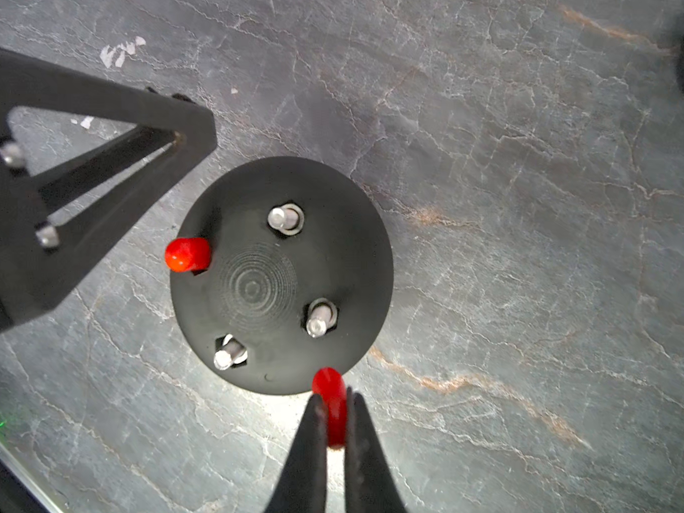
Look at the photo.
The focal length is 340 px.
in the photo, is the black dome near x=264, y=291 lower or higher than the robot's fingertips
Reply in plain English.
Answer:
In the photo, the black dome near x=264, y=291 appears higher than the robot's fingertips.
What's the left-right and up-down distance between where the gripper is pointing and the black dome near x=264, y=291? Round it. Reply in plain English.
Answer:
Translate 3 cm to the left and 1 cm up.
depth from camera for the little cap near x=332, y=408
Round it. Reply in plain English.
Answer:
Close to 9 cm.
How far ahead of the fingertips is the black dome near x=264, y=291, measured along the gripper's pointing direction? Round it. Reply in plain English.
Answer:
Looks like 5 cm.
